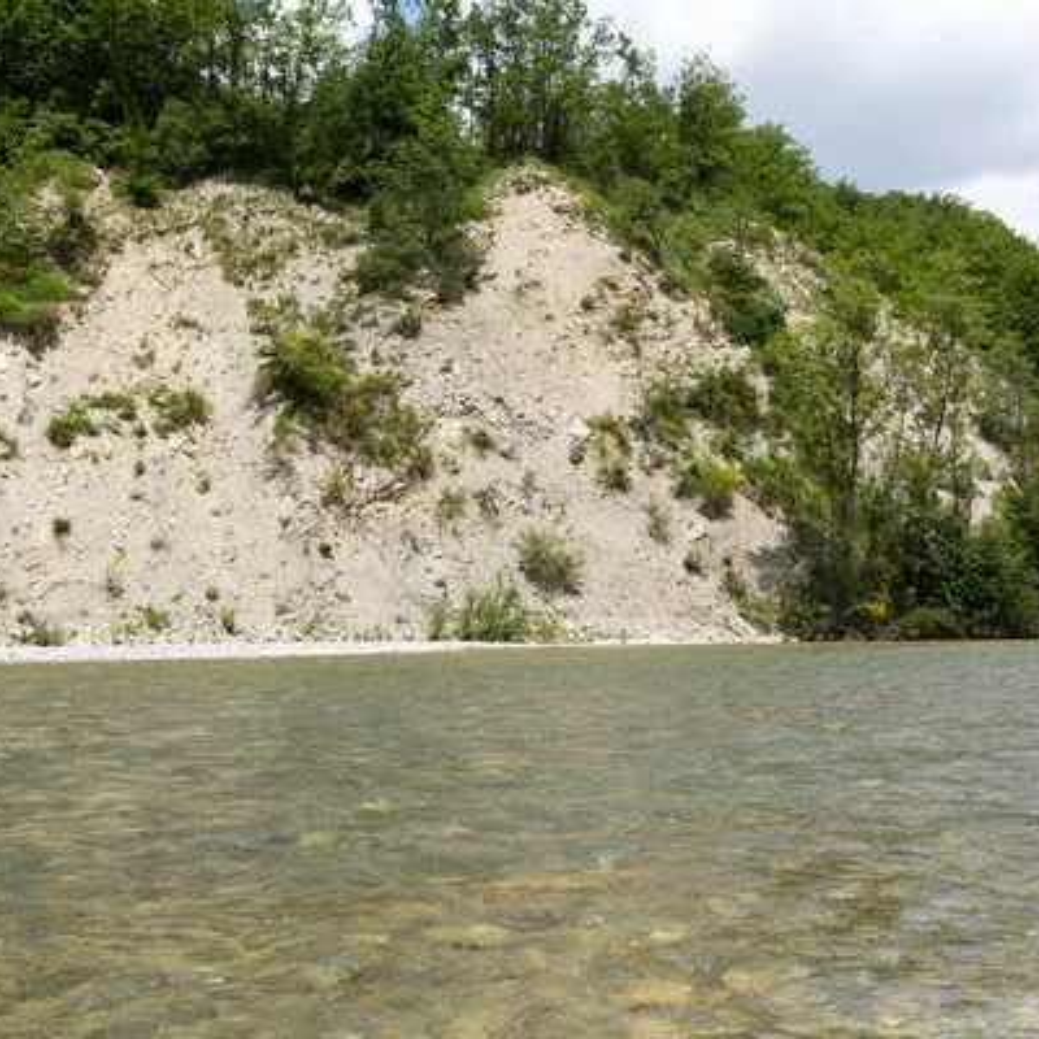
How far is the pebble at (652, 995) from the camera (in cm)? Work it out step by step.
Edges: (618, 996), (694, 994)
Real size: about 30.6 cm
Apparent size = sqrt((694 - 618)^2 + (996 - 994)^2) = 76 px
Focal length: about 1090 px
Distance = focal length * real size / apparent size = 1090 * 30.6 / 76 = 438.9 cm
